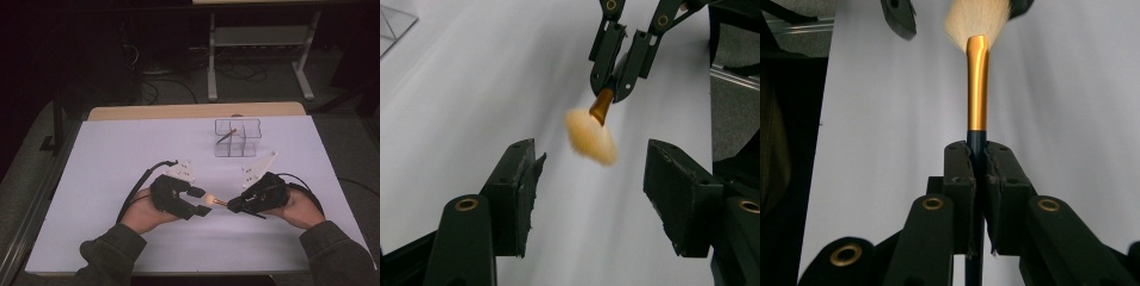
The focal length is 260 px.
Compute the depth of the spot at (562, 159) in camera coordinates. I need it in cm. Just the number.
21.9
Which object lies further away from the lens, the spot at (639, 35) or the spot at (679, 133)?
spot at (679, 133)
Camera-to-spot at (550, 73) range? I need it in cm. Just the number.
26.4
